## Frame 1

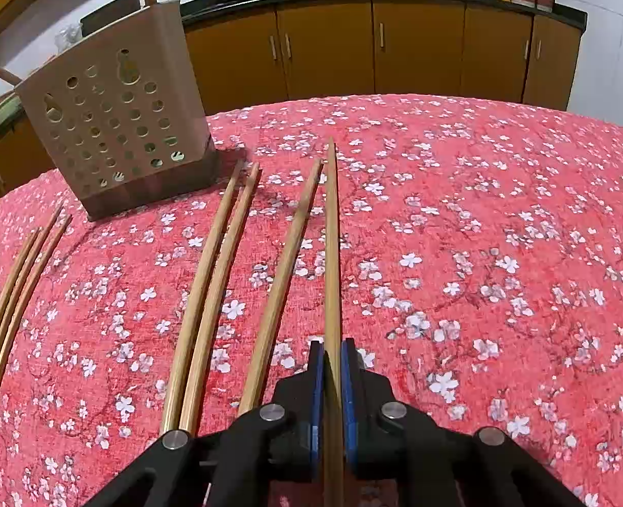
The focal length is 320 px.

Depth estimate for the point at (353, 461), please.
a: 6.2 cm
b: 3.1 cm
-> a
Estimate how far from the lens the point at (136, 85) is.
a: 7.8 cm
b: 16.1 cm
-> b
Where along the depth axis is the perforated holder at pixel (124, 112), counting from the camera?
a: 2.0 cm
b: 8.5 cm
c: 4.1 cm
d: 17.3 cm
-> d
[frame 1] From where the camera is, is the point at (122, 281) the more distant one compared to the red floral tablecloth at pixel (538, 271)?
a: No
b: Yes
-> b
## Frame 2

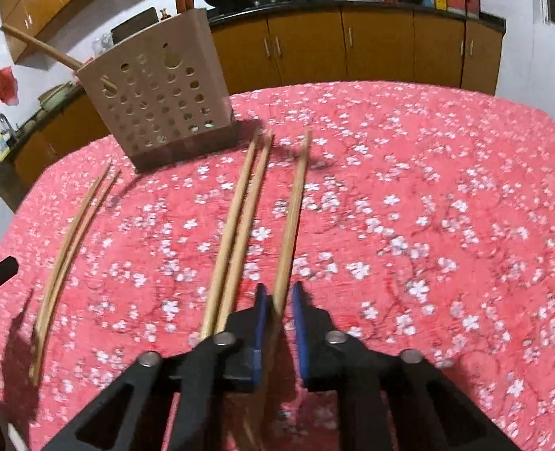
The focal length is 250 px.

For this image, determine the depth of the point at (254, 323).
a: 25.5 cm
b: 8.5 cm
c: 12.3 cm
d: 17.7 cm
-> b
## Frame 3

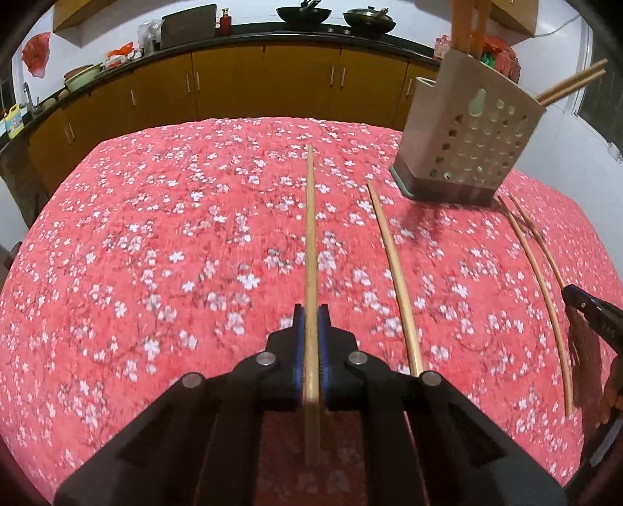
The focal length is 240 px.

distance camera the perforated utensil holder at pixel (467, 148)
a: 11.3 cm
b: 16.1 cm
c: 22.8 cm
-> b
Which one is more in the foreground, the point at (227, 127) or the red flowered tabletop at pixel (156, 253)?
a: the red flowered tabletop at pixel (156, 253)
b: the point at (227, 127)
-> a
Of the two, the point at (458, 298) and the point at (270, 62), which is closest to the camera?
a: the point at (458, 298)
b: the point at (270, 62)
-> a
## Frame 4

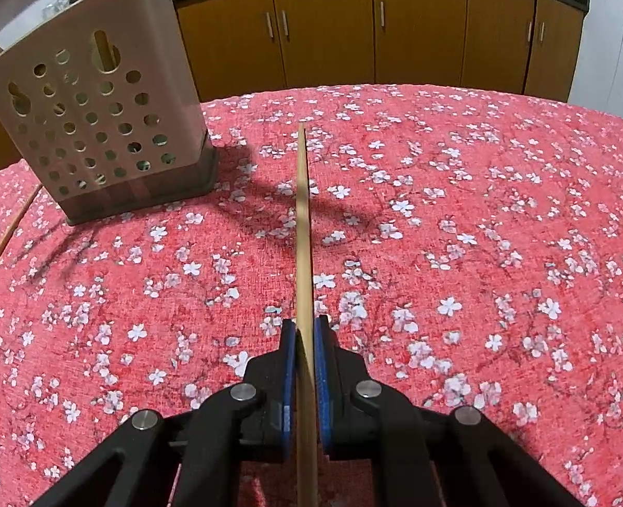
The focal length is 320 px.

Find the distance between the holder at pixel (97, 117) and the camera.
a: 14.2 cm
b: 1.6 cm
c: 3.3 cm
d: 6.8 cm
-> a
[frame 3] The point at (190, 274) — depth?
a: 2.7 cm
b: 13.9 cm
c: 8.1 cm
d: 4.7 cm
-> b
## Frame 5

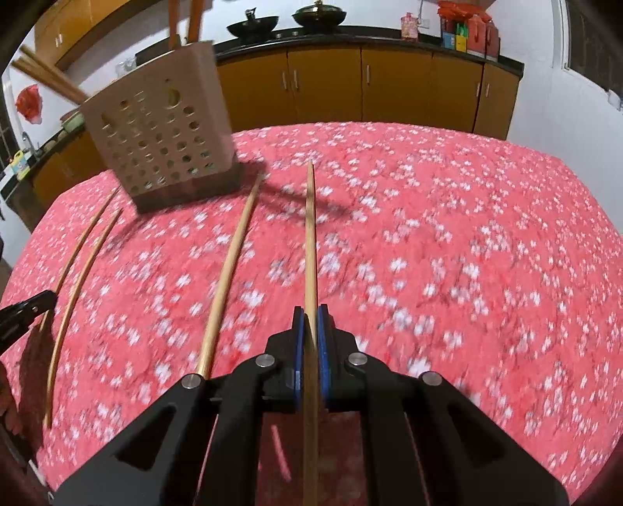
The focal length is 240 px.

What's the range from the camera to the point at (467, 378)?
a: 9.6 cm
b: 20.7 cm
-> a
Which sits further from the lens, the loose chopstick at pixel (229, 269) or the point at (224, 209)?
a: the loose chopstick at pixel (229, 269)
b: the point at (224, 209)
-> b
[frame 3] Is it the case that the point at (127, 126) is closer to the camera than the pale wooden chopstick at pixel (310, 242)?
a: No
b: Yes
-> a
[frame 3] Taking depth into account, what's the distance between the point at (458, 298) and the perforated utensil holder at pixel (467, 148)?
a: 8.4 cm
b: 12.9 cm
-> b
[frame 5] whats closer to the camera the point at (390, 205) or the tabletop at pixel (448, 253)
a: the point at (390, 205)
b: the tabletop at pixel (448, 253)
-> b
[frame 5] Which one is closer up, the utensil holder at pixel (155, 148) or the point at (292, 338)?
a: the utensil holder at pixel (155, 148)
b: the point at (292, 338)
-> b
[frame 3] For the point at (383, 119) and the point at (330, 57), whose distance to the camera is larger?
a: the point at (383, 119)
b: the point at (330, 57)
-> a
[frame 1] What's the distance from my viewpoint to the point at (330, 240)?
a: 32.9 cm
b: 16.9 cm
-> b
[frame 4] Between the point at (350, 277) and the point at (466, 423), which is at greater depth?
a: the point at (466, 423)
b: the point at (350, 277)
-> b
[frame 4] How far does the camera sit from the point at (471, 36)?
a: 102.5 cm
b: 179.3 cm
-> a
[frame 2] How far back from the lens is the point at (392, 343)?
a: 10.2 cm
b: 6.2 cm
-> a
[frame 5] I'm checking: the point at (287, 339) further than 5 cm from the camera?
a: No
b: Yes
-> b
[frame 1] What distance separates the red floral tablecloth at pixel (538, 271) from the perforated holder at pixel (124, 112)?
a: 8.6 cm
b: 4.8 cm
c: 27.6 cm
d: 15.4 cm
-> c
